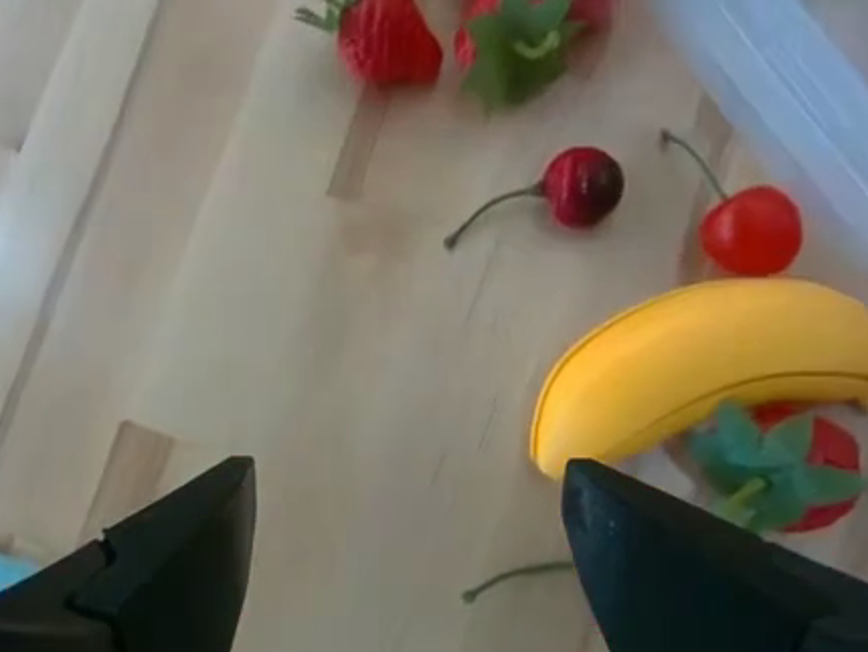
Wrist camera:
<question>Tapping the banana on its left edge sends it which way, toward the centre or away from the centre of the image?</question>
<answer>away from the centre</answer>
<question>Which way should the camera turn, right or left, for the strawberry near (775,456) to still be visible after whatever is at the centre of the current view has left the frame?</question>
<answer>right</answer>
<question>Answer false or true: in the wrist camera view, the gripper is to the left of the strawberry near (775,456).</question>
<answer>true</answer>
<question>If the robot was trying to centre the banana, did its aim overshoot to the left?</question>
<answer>yes</answer>
